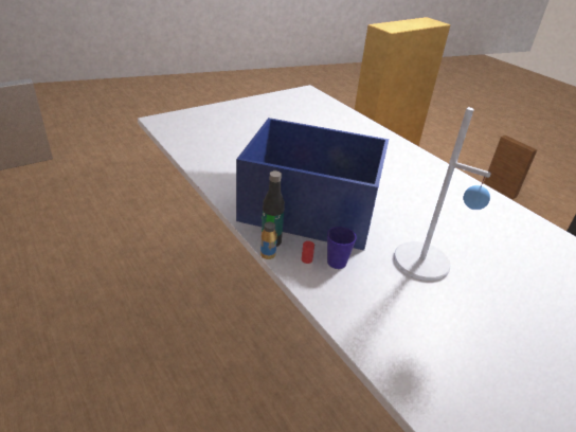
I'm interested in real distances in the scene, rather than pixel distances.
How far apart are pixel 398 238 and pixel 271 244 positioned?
0.409 metres

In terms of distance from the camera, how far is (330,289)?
1.222 m

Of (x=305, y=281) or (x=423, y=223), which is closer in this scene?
(x=305, y=281)

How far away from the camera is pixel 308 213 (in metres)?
1.339

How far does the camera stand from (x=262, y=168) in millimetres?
1296

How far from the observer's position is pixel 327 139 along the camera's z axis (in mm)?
1512

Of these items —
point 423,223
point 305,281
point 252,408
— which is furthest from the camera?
point 252,408

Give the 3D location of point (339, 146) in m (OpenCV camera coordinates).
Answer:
(0.167, -0.226, 1.516)

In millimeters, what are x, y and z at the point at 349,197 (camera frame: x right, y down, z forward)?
(169, -51, 1272)

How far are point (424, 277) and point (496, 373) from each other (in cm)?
30.1

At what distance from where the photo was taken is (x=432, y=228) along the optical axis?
4.114ft

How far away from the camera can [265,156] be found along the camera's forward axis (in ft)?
5.129

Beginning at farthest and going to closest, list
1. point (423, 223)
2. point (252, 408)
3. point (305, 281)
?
1. point (252, 408)
2. point (423, 223)
3. point (305, 281)

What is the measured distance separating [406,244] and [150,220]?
5.470ft

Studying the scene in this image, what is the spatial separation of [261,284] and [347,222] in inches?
40.83

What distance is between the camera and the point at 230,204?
1500mm

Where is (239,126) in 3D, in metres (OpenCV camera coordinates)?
(-0.205, -0.381, 1.967)

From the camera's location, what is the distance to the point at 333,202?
129.6cm

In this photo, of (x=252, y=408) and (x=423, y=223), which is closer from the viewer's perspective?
(x=423, y=223)

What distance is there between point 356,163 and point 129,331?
3.972 ft

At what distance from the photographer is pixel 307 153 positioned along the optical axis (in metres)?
1.560

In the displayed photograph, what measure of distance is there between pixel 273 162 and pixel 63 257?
1.352 metres
